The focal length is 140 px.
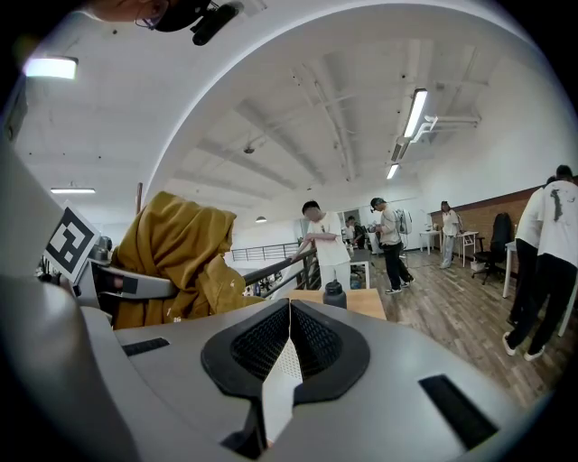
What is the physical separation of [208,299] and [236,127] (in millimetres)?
3114

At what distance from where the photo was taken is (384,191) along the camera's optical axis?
15.107ft

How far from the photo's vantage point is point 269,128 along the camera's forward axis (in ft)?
7.758

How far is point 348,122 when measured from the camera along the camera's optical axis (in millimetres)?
2269

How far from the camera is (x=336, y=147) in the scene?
10.145 feet

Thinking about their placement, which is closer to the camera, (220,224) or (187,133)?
(220,224)

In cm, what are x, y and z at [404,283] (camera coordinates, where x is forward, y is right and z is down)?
(221.5, 232.2, 103.8)

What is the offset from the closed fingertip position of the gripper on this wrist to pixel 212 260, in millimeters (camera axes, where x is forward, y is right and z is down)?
(60, -98, -16)

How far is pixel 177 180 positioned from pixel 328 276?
4.444 metres

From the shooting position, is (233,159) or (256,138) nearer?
(256,138)

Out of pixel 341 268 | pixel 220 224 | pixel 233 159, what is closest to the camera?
pixel 220 224

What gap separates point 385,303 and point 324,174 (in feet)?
15.341

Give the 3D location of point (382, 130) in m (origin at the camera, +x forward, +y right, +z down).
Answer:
(2.409, 2.182, -2.449)

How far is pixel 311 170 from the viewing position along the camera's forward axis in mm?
4350

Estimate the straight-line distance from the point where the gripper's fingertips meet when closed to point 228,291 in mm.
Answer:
91

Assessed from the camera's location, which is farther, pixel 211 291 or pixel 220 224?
pixel 220 224

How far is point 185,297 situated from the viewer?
0.467 ft

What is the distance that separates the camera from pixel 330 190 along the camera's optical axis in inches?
214.28

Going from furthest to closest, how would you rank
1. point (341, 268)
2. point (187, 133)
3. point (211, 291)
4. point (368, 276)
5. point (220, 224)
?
point (368, 276)
point (341, 268)
point (187, 133)
point (220, 224)
point (211, 291)

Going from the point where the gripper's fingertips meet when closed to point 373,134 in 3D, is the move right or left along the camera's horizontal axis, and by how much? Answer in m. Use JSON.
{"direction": "right", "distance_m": 2.051}

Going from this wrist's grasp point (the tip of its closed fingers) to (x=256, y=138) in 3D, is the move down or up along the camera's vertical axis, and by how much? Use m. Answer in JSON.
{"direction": "up", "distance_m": 1.652}

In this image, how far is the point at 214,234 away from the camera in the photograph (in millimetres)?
177

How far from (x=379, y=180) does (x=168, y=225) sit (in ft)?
20.381

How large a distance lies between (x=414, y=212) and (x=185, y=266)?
6325mm

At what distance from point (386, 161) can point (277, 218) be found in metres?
4.915

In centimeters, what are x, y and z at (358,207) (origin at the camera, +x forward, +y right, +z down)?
(503.2, 271.4, -100.2)

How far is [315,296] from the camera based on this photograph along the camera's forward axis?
40.98 inches
